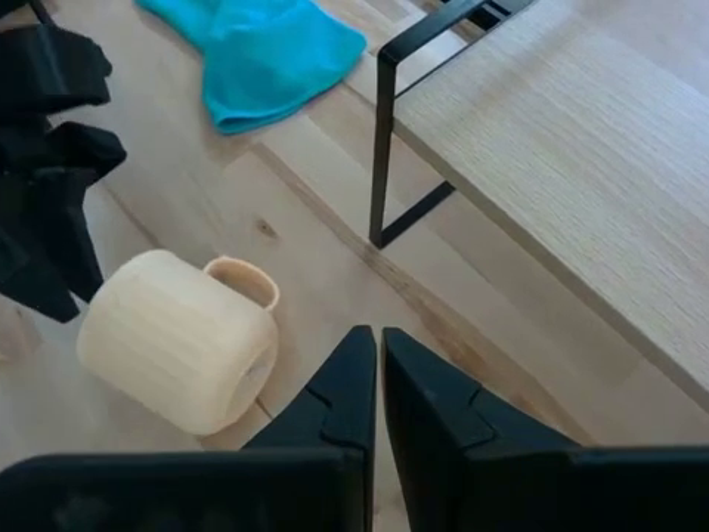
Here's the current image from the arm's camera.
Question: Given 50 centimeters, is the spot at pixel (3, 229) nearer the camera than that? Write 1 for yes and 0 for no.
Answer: 1

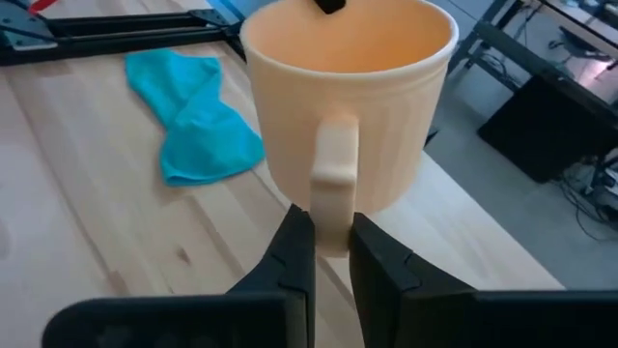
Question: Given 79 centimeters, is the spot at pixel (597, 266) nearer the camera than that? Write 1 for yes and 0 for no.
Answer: 0

